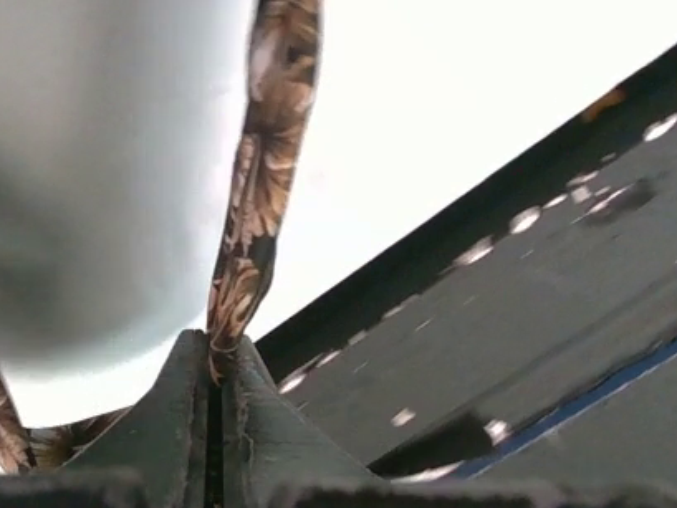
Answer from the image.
Find the depth of the spot at pixel [376, 349]. (in centimeters) Number only.
=> 17.9
Depth to the spot at pixel [646, 144], please. (in centimeters) Number only.
=> 16.6
Pick the farther one: the spot at pixel [90, 177] or the spot at pixel [383, 502].
=> spot at pixel [90, 177]
Report the depth value at the spot at pixel [14, 457]. (in centimeters) Number only.
=> 14.4
Checking: how far is the spot at pixel [146, 300] from the spot at pixel [646, 144]? (in centimeters) Number only.
=> 11.5
Quick sanity check: the spot at pixel [364, 371] more than 30cm out from the camera? Write 1 for yes and 0 for no.
=> 0
For the log: distance between the spot at pixel [90, 177] and the spot at pixel [364, 371]? (in centimeters) Number only.
=> 8.3
